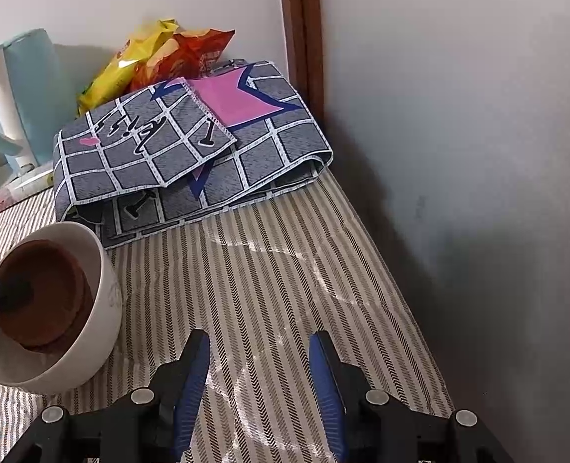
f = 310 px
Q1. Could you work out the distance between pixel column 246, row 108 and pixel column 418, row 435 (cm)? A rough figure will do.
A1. Roughly 29 centimeters in a straight line.

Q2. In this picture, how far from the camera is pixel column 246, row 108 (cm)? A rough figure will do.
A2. That's 28 centimeters.

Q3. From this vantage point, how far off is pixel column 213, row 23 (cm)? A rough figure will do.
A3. Its depth is about 42 centimeters.

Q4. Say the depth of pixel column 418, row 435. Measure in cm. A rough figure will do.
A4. Close to 6 centimeters.

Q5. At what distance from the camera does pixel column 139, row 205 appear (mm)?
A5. The depth is 248 millimeters.

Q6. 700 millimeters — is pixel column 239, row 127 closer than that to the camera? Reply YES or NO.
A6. YES

